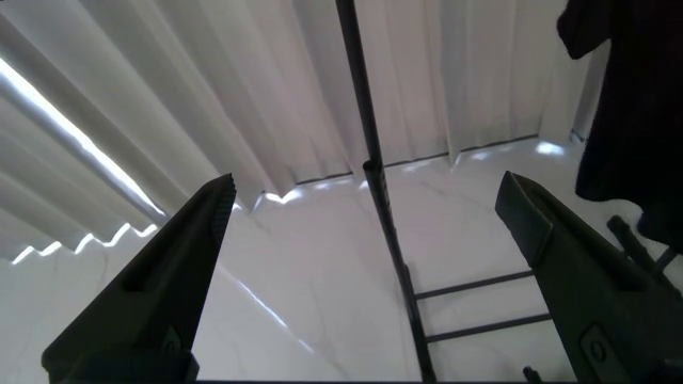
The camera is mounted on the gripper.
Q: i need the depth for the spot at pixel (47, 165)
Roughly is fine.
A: 53 inches.
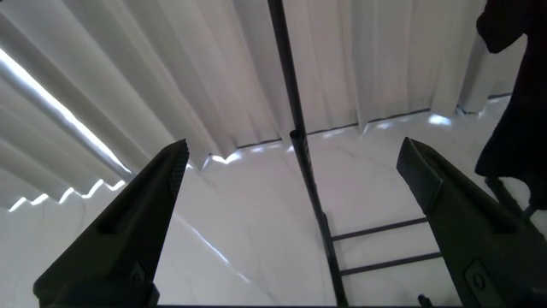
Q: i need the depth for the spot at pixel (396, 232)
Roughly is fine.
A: 44 inches.
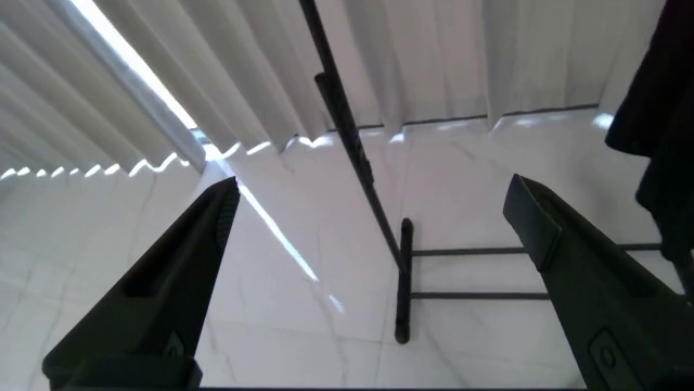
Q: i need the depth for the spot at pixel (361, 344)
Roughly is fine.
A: 40 inches.
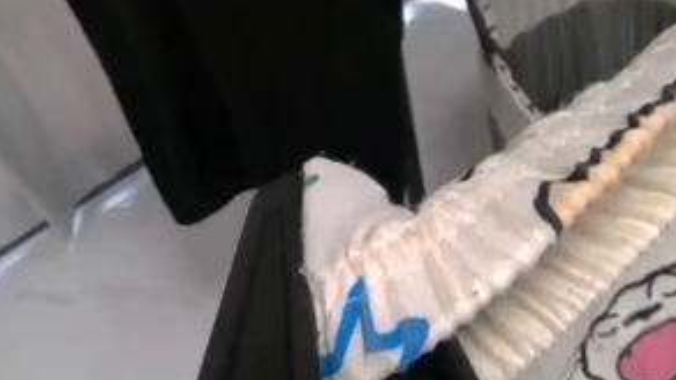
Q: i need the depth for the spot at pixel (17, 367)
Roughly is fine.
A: 50 inches.
